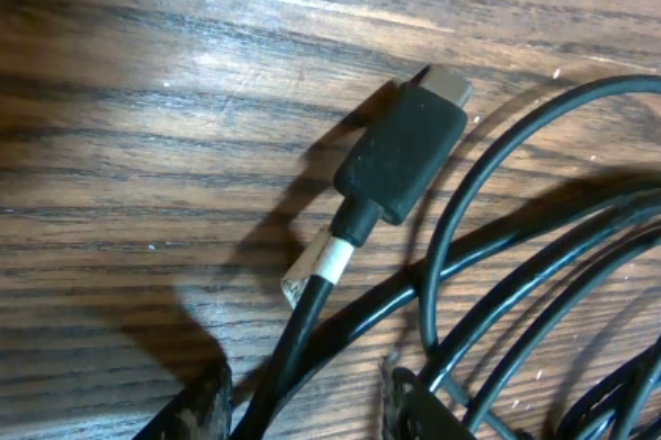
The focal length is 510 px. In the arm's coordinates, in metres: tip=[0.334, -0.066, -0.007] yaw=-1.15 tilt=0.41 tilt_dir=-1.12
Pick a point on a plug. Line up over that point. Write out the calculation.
Plug: pixel (398, 154)
Going straight down, the gripper lands at: (296, 372)
Gap right in the picture ≈ 0.014 m
Gap up in the picture ≈ 0.045 m
Picture right, in the arm's axes = (cos(yaw), sin(yaw)) = (cos(-1.15), sin(-1.15)) = (0.408, -0.913)
Picture up, in the arm's axes = (-sin(yaw), cos(yaw)) = (0.913, 0.408)
Move = gap right × picture right + gap up × picture up = 0.014 × (0.408, -0.913) + 0.045 × (0.913, 0.408) = (0.047, 0.006) m
New position = tip + move = (0.334, -0.066) + (0.047, 0.006) = (0.381, -0.060) m
Distance to move = √(0.047² + 0.006²) = 0.047 m
Already lined up (within 0.02 m)? 0.047 ≥ 0.02, so no
